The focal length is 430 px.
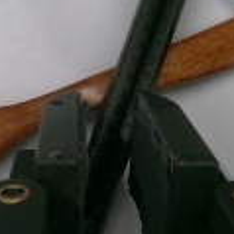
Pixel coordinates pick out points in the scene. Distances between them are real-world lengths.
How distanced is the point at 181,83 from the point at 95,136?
4.3 cm

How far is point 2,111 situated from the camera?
112 millimetres

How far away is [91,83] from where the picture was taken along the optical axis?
0.338 feet

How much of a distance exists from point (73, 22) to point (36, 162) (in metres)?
0.077

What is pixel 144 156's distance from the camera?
82mm

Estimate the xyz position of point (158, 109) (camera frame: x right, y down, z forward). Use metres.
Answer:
(0.008, -0.002, 0.086)

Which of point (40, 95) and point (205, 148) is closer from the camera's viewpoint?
point (205, 148)

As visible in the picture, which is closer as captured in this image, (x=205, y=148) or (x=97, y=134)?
(x=205, y=148)

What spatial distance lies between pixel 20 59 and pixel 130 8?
0.040 m

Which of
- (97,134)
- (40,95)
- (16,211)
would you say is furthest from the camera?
(40,95)

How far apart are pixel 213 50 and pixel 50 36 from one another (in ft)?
0.164

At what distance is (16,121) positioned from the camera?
4.38 inches

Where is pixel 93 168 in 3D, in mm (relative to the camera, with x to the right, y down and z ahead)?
(-5, 11, 93)

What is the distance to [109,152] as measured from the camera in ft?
0.307

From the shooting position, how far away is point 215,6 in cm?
14.2

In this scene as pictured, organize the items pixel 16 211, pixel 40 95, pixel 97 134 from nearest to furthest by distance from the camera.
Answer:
pixel 16 211
pixel 97 134
pixel 40 95

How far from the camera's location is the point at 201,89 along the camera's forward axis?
13.2 centimetres

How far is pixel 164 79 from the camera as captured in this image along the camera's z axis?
124 mm

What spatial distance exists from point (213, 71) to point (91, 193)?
5.6cm

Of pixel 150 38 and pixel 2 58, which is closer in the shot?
pixel 150 38

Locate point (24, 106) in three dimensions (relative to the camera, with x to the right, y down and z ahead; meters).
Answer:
(-0.025, -0.003, 0.113)

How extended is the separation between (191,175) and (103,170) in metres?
0.028

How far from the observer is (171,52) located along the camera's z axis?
0.419 ft
